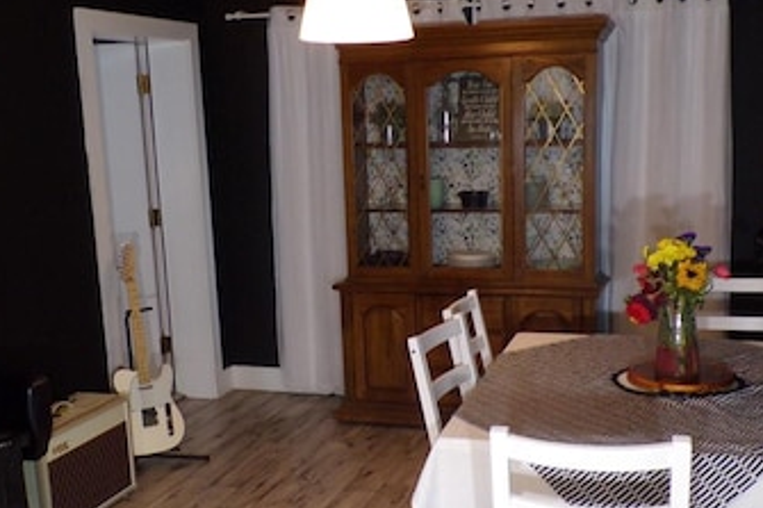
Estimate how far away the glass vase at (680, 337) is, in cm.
285.4
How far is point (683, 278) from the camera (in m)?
2.750
